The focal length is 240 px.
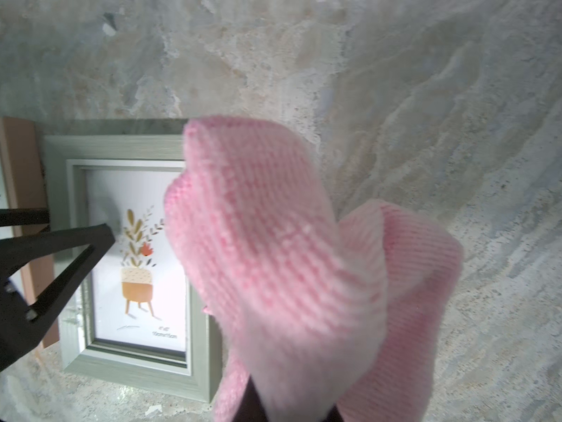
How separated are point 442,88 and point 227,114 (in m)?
0.145

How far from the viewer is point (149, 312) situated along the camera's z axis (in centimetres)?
19.8

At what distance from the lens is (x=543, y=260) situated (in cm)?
15.4

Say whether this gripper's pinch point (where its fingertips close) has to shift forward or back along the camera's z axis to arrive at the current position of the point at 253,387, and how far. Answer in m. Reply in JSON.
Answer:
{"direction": "back", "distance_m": 0.031}

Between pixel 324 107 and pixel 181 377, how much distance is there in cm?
22.6

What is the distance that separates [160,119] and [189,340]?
0.538 feet

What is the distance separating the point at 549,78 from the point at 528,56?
0.69 inches

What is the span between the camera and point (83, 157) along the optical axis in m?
0.187

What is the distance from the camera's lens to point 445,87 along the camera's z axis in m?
0.150

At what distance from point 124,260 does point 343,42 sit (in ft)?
0.740

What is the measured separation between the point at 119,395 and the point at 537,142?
0.382 m

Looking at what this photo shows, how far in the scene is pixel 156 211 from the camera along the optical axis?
18.6 centimetres

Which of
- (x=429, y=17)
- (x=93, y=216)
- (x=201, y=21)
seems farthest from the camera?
(x=93, y=216)

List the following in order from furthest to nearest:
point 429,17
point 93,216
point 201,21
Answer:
point 93,216, point 201,21, point 429,17

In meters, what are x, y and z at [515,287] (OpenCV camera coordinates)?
(0.156, 0.048, 0.159)

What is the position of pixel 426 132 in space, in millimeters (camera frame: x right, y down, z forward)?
(95, -48, 155)

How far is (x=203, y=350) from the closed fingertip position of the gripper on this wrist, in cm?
12.1

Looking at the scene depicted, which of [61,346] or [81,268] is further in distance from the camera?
[61,346]

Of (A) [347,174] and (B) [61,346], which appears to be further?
(B) [61,346]

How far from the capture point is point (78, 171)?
19.2 cm

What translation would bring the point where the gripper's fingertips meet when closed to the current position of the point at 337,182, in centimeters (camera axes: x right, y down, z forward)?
(4.1, -6.9, 7.2)

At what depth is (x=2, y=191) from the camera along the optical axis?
0.201 metres

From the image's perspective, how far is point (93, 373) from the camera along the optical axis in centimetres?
20.8

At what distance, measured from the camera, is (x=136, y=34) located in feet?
0.576

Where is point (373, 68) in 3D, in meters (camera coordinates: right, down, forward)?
(0.060, -0.087, 0.154)

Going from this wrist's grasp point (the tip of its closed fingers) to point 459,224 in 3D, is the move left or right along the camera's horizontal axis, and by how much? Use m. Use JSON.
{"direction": "right", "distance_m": 0.119}

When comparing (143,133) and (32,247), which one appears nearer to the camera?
(32,247)
